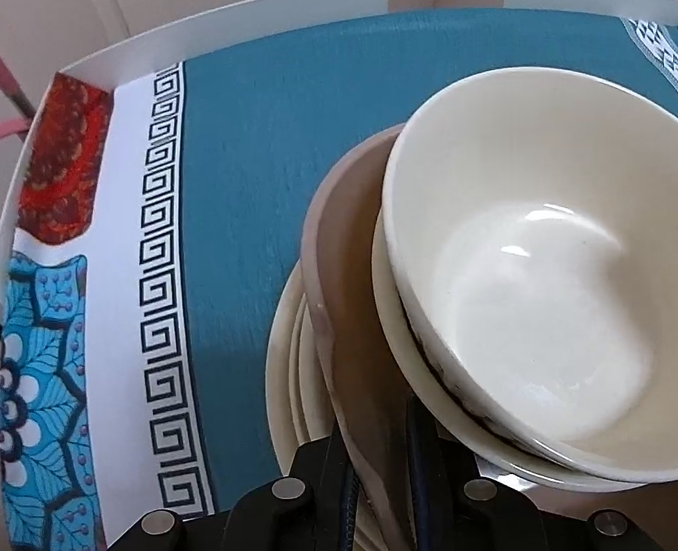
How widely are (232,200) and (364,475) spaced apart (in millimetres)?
152

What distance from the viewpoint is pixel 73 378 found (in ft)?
0.549

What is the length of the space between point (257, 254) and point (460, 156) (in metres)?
0.102

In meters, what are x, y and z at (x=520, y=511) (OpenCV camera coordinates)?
(0.033, 0.043, 0.064)

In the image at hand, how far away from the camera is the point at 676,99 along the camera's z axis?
0.239m

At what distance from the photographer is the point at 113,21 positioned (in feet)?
2.835

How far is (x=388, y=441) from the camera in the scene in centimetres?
9.6

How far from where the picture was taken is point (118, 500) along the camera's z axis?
142 millimetres

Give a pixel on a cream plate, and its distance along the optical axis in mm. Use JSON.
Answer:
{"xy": [281, 375], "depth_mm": 140}

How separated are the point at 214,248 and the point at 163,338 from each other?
47mm

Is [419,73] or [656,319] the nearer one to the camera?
[656,319]

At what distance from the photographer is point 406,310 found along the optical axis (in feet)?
0.275

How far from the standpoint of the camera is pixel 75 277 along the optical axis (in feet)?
0.624

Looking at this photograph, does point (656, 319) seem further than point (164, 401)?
No

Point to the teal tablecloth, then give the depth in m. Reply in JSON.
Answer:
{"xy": [261, 167], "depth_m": 0.210}

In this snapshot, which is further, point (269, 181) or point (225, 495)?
point (269, 181)

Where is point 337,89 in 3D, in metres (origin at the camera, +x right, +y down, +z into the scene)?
(-0.003, -0.112, 0.235)

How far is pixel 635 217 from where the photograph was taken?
0.403 feet

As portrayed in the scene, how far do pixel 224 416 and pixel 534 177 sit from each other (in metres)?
0.146
